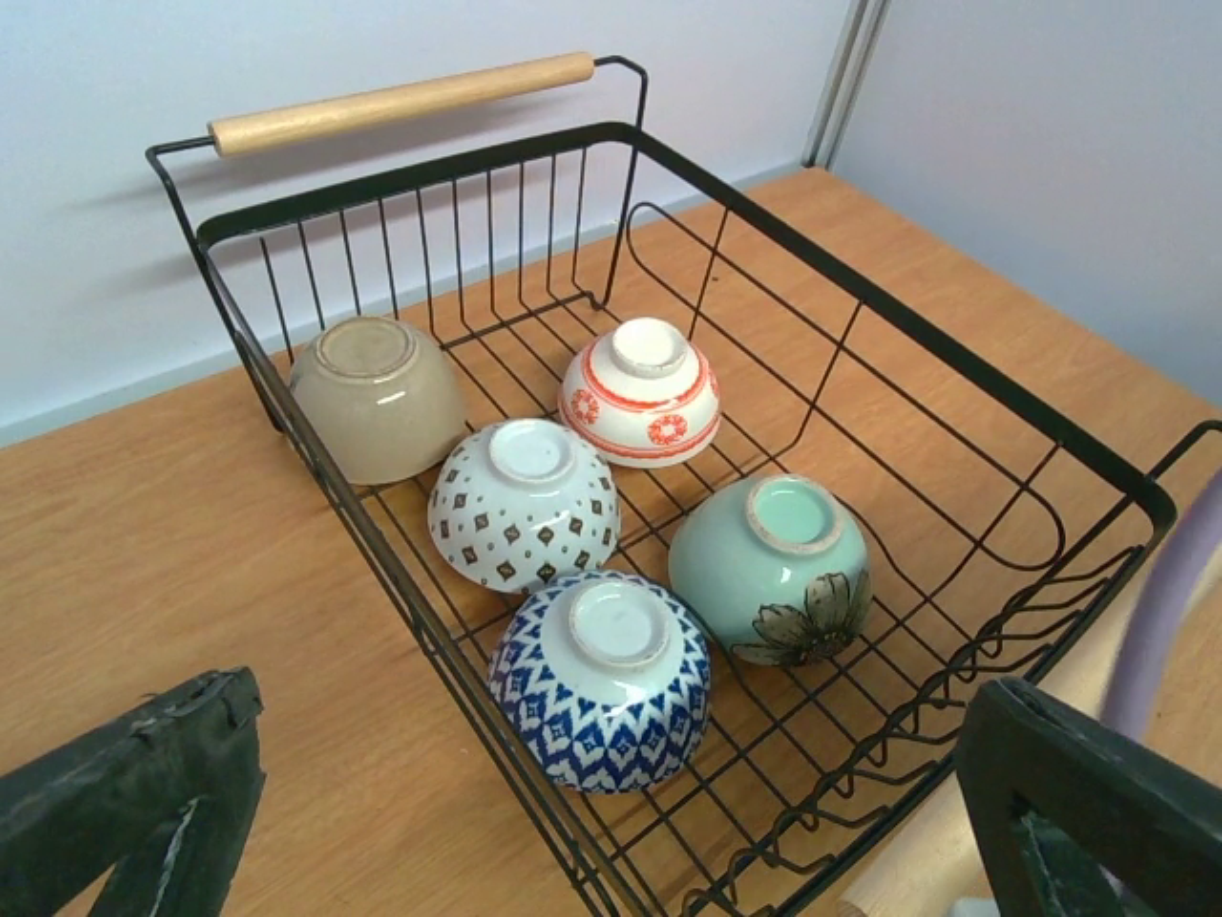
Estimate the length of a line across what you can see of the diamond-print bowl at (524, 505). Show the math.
Actual size: about 10.9 cm
Opposite edges: (432, 536), (610, 473)
Size in pixels = sqrt((610 - 432)^2 + (536 - 473)^2) = 189 px
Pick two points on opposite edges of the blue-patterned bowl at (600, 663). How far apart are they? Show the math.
Actual size: about 10.4 cm
Opposite edges: (548, 589), (667, 774)
Size in pixels = sqrt((667 - 548)^2 + (774 - 589)^2) = 220 px
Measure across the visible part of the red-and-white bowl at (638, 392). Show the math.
Actual size: about 10.0 cm
Opposite edges: (589, 344), (696, 451)
Size in pixels = sqrt((696 - 589)^2 + (451 - 344)^2) = 151 px
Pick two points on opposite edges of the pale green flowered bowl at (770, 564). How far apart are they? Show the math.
Actual size: about 11.1 cm
Opposite edges: (706, 500), (850, 643)
Size in pixels = sqrt((850 - 706)^2 + (643 - 500)^2) = 203 px
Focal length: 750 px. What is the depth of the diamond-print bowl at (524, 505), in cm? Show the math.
Distance from the camera = focal length * actual size / size in pixels = 750 * 10.9 / 189 = 43.3 cm
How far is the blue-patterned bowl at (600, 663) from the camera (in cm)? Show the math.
Distance from the camera = focal length * actual size / size in pixels = 750 * 10.4 / 220 = 35.5 cm
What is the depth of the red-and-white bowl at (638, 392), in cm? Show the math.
Distance from the camera = focal length * actual size / size in pixels = 750 * 10.0 / 151 = 49.7 cm
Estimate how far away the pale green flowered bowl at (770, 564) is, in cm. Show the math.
Distance from the camera = focal length * actual size / size in pixels = 750 * 11.1 / 203 = 41.0 cm
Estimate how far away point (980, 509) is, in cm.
53.2
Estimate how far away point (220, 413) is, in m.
0.517
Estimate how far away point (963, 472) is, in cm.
55.4
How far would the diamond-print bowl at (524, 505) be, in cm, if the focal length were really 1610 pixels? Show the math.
Distance from the camera = focal length * actual size / size in pixels = 1610 * 10.9 / 189 = 92.9 cm
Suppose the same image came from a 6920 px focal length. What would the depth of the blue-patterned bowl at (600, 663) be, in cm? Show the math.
Distance from the camera = focal length * actual size / size in pixels = 6920 * 10.4 / 220 = 327.1 cm
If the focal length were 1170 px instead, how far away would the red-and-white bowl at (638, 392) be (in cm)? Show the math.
Distance from the camera = focal length * actual size / size in pixels = 1170 * 10.0 / 151 = 77.5 cm
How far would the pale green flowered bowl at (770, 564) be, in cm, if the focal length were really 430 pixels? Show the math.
Distance from the camera = focal length * actual size / size in pixels = 430 * 11.1 / 203 = 23.5 cm
